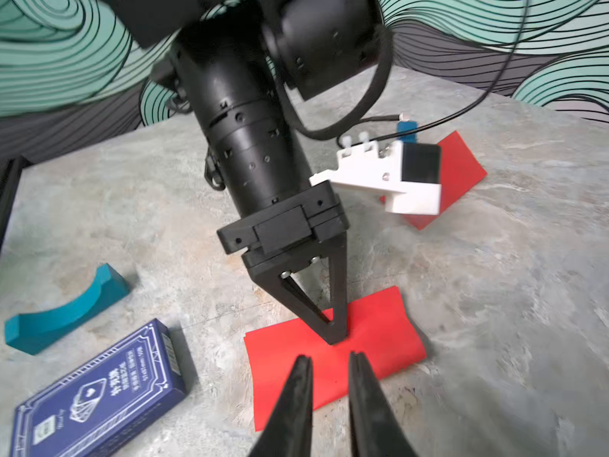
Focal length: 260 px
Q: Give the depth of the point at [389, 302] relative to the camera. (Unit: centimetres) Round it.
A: 20 cm.
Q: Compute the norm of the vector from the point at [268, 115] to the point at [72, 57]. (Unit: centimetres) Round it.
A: 55 cm.
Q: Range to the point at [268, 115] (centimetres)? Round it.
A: 16 cm.
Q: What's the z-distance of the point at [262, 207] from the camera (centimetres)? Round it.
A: 16 cm.
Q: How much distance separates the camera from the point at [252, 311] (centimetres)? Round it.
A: 22 cm.
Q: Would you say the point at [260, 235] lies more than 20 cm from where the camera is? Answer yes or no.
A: No.
